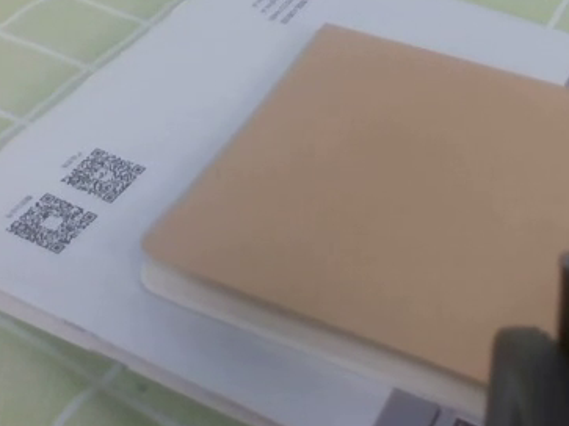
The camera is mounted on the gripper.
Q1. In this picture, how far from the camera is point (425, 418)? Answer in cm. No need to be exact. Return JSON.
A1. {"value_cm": 24}

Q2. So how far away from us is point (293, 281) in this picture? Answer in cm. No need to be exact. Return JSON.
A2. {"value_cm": 27}

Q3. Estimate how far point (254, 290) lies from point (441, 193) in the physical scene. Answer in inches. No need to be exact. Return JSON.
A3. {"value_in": 3}

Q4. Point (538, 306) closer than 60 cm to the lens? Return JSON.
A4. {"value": true}

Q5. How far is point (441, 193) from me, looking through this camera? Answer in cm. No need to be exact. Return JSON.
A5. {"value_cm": 30}

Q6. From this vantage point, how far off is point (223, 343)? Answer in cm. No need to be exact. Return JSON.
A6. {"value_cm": 26}

